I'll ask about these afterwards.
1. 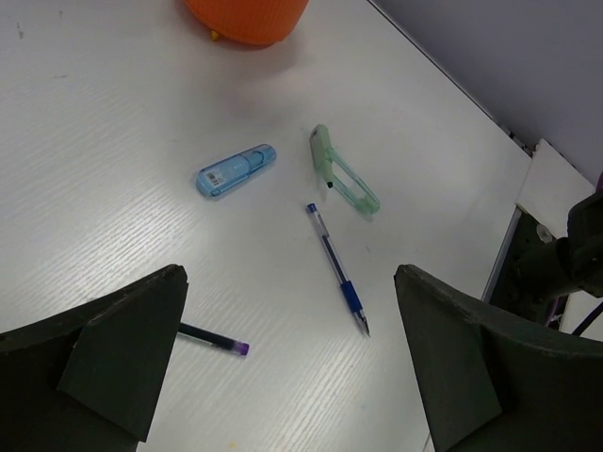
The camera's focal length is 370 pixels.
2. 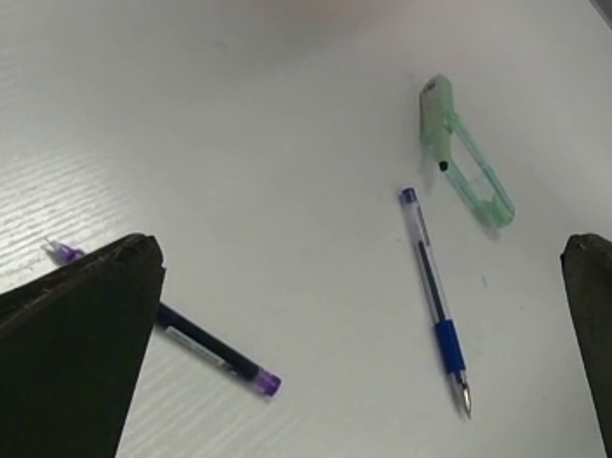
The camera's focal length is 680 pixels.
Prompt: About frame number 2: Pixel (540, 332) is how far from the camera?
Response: About 43 cm from the camera.

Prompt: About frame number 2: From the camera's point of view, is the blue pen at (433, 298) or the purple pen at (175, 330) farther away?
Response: The blue pen is the more distant one.

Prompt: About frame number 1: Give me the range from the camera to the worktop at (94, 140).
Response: Looks like 31 cm.

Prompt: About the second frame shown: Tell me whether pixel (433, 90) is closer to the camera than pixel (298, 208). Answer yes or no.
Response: No

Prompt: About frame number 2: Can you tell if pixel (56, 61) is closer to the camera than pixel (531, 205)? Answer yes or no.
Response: Yes

